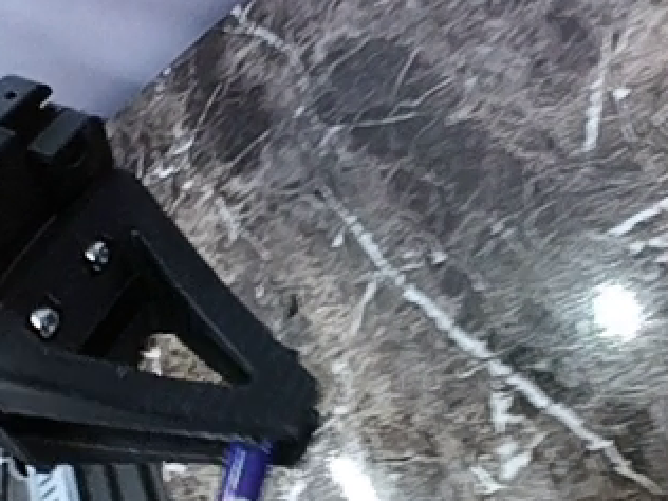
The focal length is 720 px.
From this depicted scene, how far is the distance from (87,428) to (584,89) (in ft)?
1.09

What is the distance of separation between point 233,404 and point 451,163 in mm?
294

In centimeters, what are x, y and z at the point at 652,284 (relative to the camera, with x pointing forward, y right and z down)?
(32.2, 15.1, 1.5)

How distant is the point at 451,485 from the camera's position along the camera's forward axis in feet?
1.09

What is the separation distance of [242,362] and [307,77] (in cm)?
40.1

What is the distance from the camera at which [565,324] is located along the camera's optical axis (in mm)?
338

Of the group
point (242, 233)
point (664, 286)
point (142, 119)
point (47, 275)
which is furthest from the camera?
point (142, 119)

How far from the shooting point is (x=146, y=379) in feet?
0.50

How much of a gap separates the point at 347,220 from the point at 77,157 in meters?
0.29

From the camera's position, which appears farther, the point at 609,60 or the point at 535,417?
the point at 609,60

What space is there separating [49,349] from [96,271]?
24mm

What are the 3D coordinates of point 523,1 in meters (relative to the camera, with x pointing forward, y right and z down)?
(0.452, 0.123, -0.167)

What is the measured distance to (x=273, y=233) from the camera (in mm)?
475

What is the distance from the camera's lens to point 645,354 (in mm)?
310

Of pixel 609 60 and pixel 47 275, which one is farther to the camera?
pixel 609 60

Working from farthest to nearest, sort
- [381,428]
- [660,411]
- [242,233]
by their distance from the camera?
[242,233] > [381,428] > [660,411]

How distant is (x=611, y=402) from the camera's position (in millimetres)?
308

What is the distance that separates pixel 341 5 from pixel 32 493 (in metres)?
0.44

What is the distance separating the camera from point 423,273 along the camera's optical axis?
1.301 feet

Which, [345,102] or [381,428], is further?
[345,102]

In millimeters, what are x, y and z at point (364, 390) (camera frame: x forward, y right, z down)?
(384, 16, 75)

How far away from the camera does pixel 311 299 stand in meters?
0.43

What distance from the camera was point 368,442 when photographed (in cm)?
36.7
